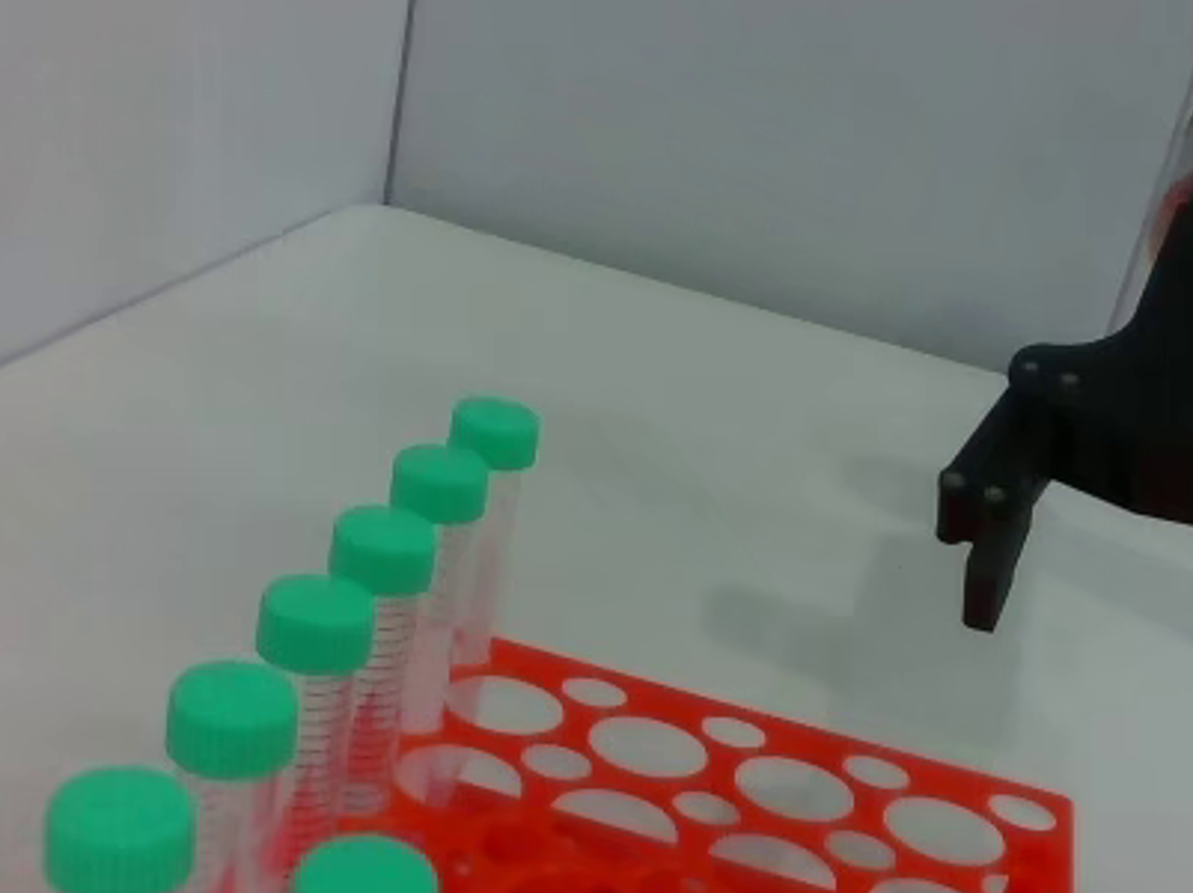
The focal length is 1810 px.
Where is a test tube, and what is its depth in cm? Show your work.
Position in the image: (489, 427)
Endpoints: (461, 665), (499, 399)
Size in the image = √((499 − 461)² + (665 − 399)²) = 269 px
Real size ≈ 6.3 cm
Distance from the camera = focal length × real size / size in the image = 1810 × 6.3 / 269 = 42.4 cm
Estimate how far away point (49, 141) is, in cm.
65.3
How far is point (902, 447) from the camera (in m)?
0.795
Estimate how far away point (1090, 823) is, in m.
0.547
